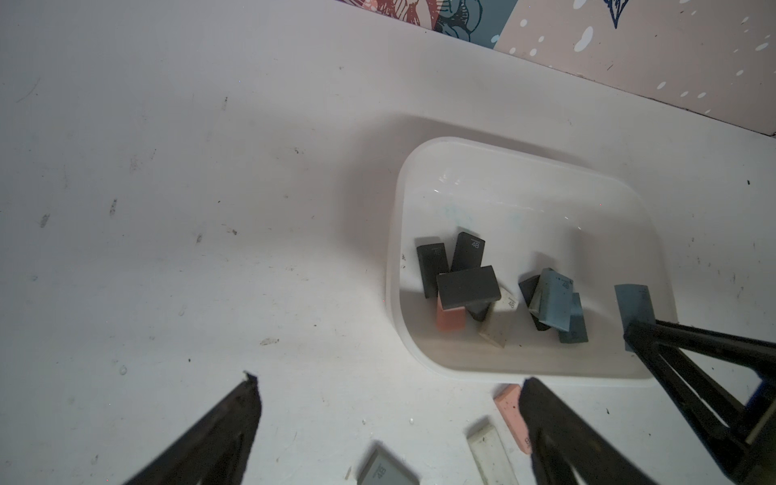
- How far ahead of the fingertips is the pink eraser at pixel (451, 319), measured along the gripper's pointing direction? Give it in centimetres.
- 11.2 cm
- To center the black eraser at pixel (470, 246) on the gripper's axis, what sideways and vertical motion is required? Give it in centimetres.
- right by 7.8 cm; down by 3.4 cm
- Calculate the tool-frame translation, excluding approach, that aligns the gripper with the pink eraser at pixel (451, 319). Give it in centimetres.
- right by 5.4 cm; down by 7.2 cm
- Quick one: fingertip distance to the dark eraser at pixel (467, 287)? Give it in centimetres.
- 13.1 cm
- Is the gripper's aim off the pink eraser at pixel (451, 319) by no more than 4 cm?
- no
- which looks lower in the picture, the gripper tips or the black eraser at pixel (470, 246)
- the gripper tips
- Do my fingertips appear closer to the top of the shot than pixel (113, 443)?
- yes
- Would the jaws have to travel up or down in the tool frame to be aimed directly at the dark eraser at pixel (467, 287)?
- down
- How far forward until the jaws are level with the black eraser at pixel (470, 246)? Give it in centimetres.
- 16.0 cm
